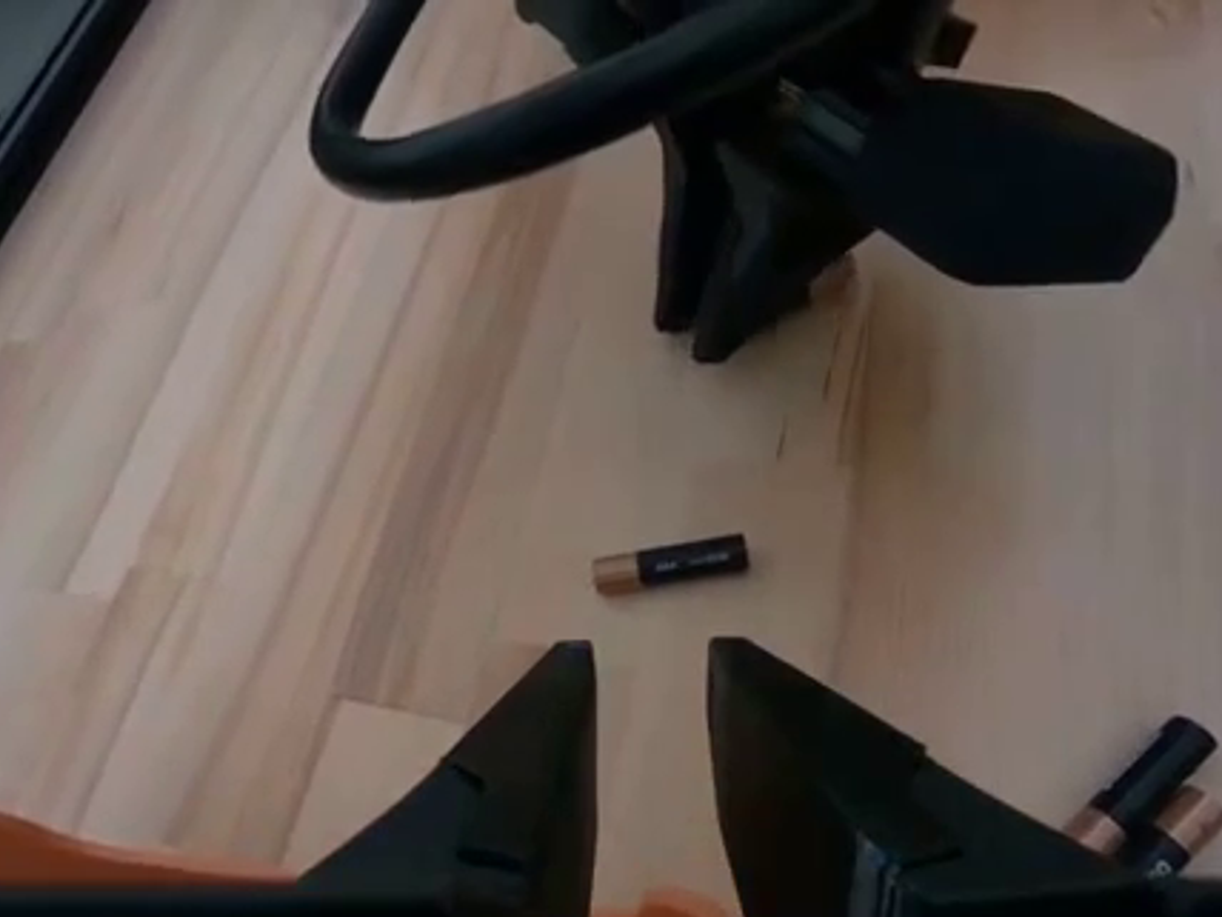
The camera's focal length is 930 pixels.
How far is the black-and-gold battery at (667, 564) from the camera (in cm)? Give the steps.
Actual size ≈ 4.2 cm
Edge pixels: (595, 578), (747, 550)
Size in pixels = √((747 - 595)² + (578 - 550)²) = 155 px
Distance = focal length · actual size / size in pixels = 930 · 4.2 / 155 = 25.2 cm
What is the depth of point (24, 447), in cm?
35.6
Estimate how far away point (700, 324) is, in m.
0.283
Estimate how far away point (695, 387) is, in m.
0.288
